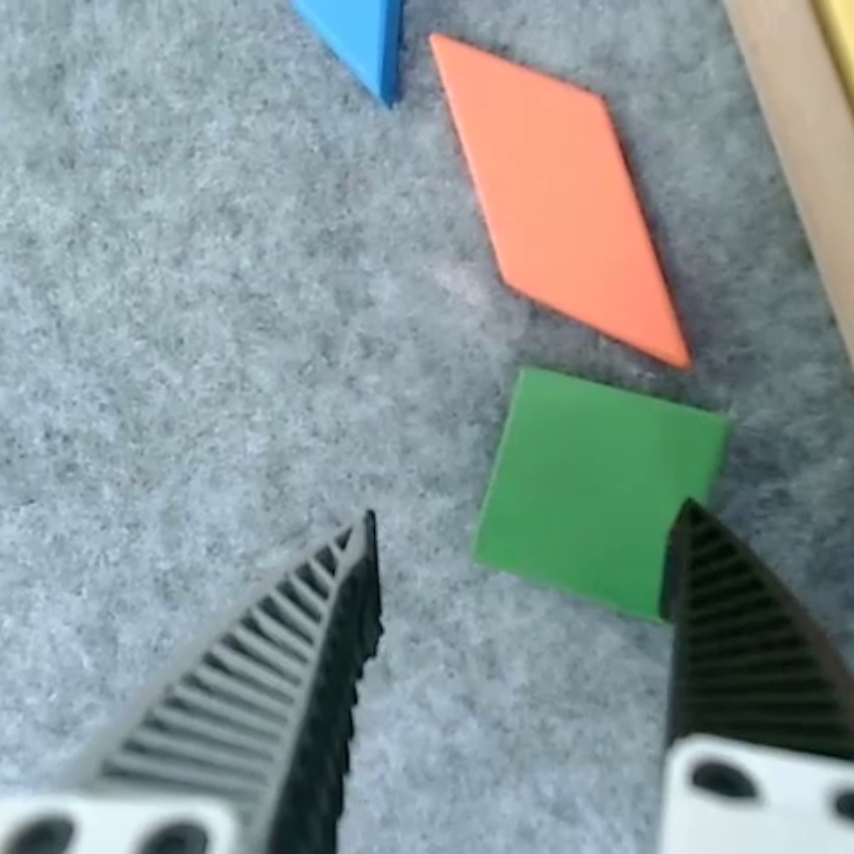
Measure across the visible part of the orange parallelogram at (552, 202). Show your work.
Real span ≈ 2.5 cm
Opposite edges: (486, 224), (630, 178)
Apparent span = √((630 − 486)² + (224 − 178)²) = 151 px
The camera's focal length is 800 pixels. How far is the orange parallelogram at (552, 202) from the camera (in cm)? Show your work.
Depth = focal length × real span ÷ apparent span = 800 × 2.5 ÷ 151 = 13.2 cm
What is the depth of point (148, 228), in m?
0.170
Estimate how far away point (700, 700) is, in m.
0.086
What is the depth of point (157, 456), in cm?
16.9
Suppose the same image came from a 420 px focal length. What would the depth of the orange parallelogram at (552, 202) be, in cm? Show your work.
Depth = focal length × real span ÷ apparent span = 420 × 2.5 ÷ 151 = 7.0 cm
